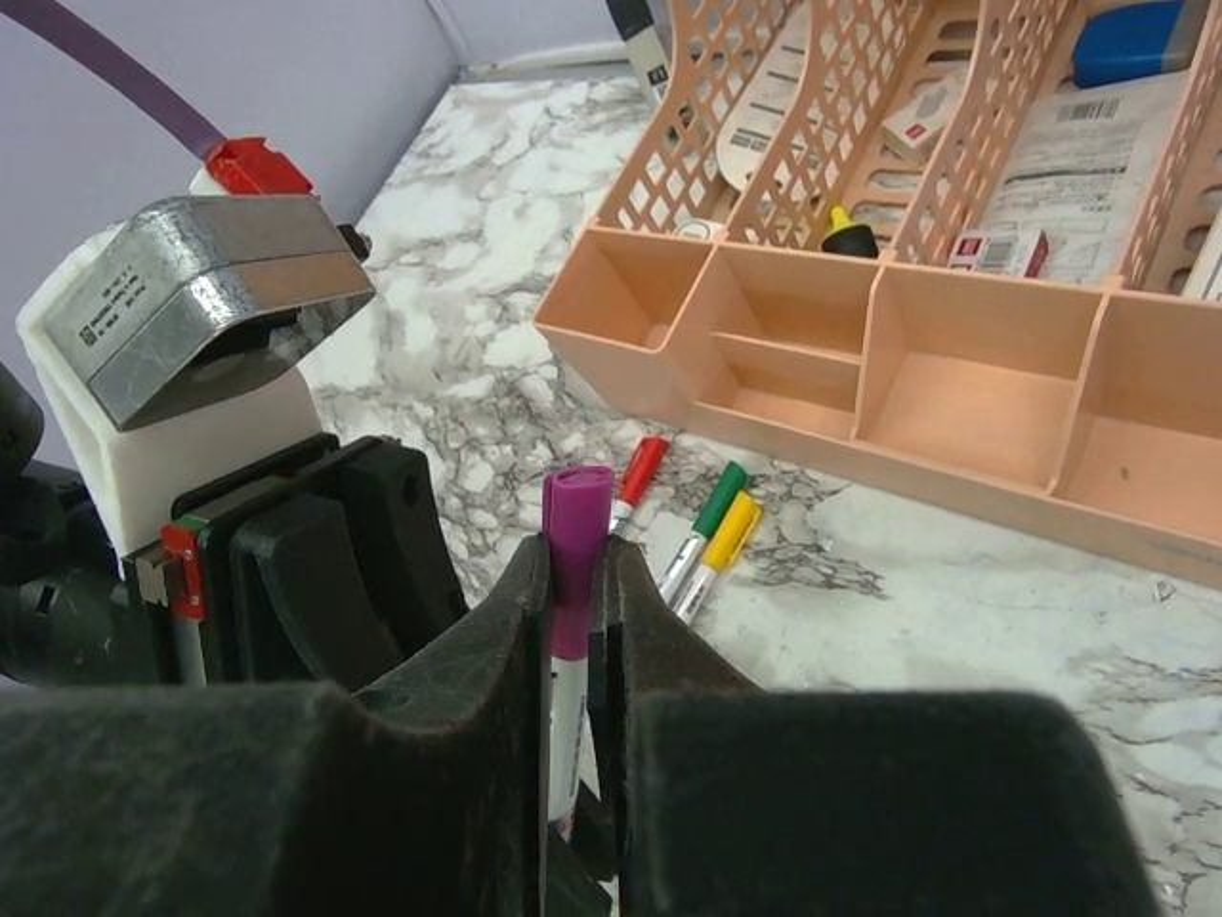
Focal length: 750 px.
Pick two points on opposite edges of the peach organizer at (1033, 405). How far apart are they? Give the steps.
Real size ≈ 28.6 cm
Edges: (548, 293), (1167, 293)
Size in pixels = 1167 - 548 = 619 px
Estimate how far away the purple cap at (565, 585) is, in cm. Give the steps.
Real size ≈ 3.6 cm
Edges: (557, 656), (581, 467)
Size in pixels = √((581 - 557)² + (656 - 467)²) = 191 px
Distance = focal length × real size / size in pixels = 750 × 3.6 / 191 = 14.1 cm
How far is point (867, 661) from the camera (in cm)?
32.4
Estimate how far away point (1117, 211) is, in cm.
34.0
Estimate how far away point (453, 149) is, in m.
0.665
